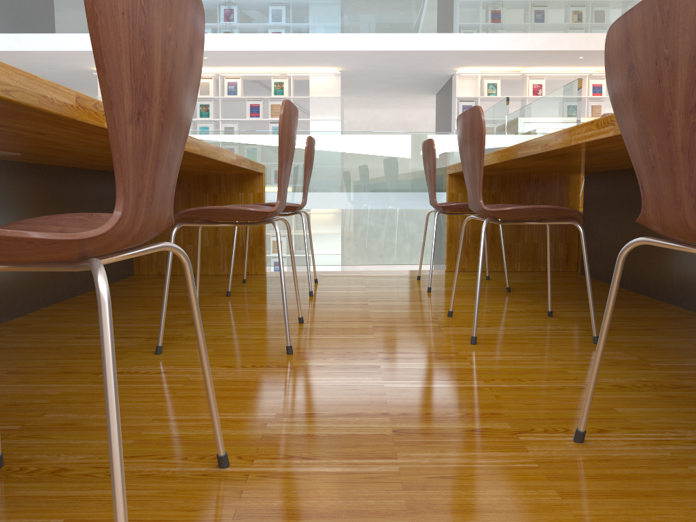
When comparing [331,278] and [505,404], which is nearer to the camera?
[505,404]

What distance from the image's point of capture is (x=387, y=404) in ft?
4.09

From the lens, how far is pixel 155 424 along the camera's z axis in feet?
3.74

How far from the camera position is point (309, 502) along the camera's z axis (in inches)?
33.4

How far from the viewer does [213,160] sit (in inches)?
84.2

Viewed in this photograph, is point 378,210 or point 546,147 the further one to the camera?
point 378,210

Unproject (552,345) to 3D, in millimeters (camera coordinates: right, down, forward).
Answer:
(591, 245, 1744)

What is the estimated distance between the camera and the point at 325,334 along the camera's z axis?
189 cm

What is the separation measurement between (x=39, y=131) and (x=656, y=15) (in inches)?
42.9

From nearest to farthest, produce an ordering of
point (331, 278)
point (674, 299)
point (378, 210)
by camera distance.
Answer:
point (674, 299)
point (331, 278)
point (378, 210)

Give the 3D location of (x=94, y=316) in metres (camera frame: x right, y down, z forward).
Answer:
(-0.92, 0.20, 2.18)

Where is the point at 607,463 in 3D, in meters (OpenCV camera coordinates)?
(0.42, 0.33, 0.97)

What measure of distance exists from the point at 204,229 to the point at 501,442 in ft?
8.33

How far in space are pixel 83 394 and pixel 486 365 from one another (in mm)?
960

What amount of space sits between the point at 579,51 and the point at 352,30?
9.83 ft

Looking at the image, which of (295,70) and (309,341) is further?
(295,70)

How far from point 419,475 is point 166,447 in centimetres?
44

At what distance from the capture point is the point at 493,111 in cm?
552

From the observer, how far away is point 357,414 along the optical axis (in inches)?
47.0

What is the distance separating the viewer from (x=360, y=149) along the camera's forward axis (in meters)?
3.44

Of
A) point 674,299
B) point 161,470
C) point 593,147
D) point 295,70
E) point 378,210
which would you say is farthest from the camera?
point 295,70

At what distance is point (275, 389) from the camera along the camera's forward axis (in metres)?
1.35

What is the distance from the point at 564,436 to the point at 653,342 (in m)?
0.87
